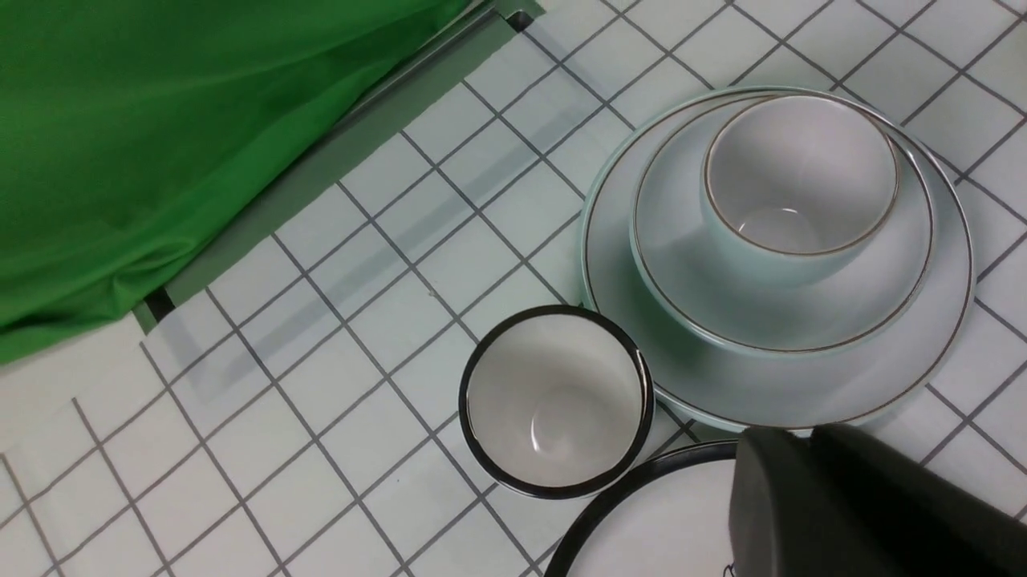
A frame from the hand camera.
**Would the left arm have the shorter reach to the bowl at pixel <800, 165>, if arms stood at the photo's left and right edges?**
no

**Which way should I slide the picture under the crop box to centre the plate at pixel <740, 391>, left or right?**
left

